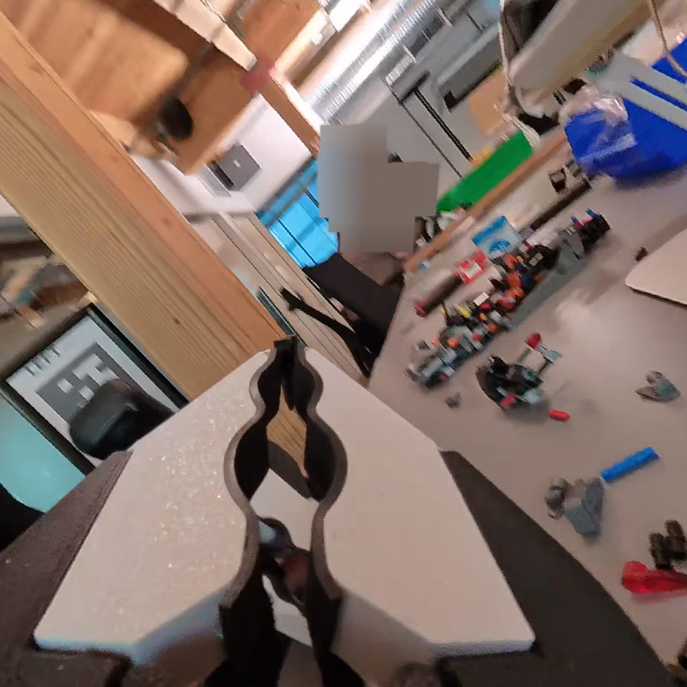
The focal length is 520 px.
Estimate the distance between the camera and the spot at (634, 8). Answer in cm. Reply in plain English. Close to 27.4 cm.
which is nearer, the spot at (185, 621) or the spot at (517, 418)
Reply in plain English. Should be the spot at (185, 621).
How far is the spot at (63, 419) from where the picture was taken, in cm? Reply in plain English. Depth: 92.3 cm.
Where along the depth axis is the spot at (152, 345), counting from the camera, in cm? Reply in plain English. Estimated at 92.3 cm.
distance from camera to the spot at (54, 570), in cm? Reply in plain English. Somewhere near 6.4 cm.
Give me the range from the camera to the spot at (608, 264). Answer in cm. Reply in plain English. The spot at (608, 264) sits about 50.8 cm away.
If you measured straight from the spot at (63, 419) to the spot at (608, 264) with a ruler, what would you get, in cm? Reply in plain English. About 90.3 cm.
